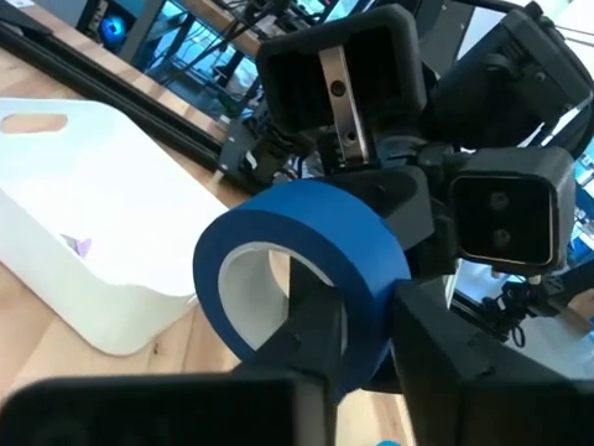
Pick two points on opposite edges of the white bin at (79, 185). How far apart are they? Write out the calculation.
Real size ≈ 16.3 cm
Opposite edges: (14, 273), (143, 132)
Size in the image = √((143 − 14)² + (273 − 132)²) = 191 px
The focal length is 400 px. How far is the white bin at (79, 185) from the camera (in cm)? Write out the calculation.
Depth = focal length × real size / size in the image = 400 × 16.3 / 191 = 34.1 cm
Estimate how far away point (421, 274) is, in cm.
19.3
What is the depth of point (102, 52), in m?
0.625
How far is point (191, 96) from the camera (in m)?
2.699
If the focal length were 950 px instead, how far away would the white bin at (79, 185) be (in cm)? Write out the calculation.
Depth = focal length × real size / size in the image = 950 × 16.3 / 191 = 81.1 cm
